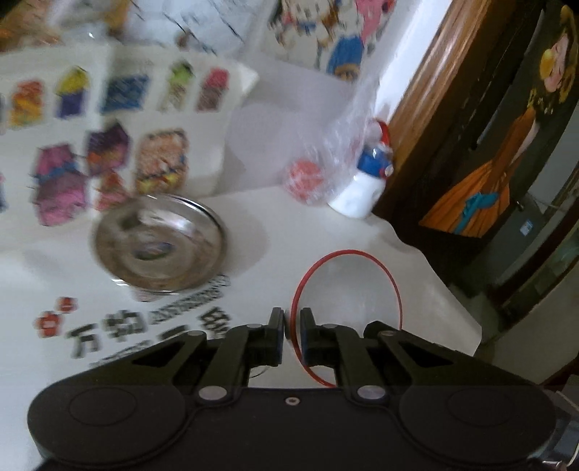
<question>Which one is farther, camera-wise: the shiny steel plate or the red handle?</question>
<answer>the red handle</answer>
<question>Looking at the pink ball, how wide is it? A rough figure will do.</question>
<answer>about 7 cm</answer>
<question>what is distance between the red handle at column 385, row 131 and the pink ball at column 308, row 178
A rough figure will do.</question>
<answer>about 19 cm</answer>
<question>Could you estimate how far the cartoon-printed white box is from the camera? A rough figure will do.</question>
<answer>about 49 cm</answer>
